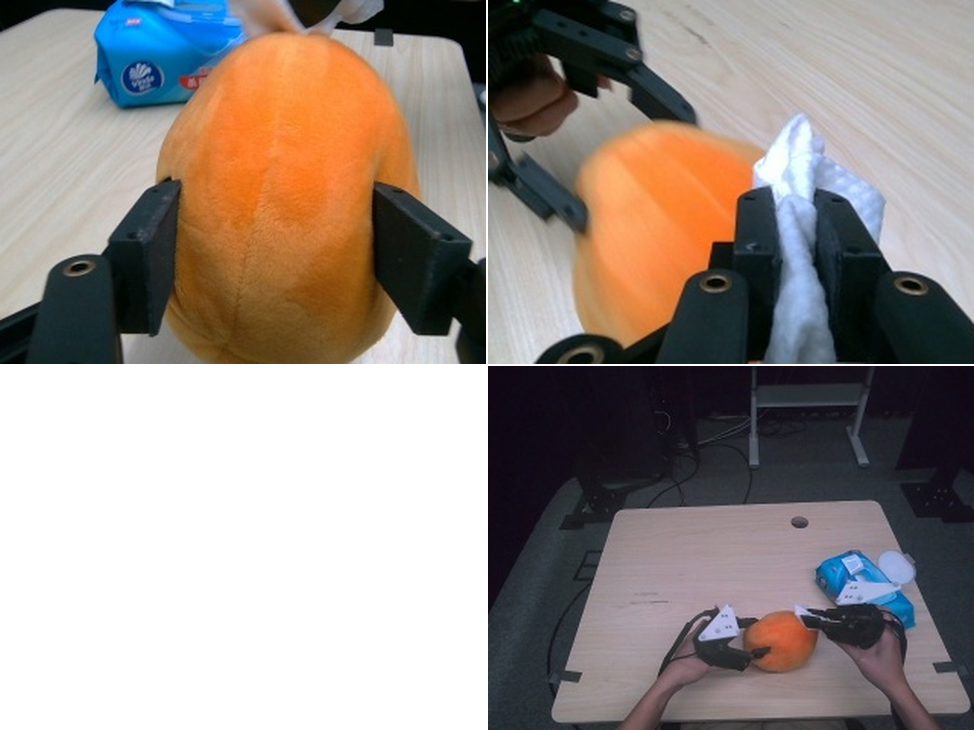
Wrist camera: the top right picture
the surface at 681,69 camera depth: 15in
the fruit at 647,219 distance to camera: 5in
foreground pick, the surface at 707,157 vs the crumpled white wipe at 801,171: The crumpled white wipe at 801,171
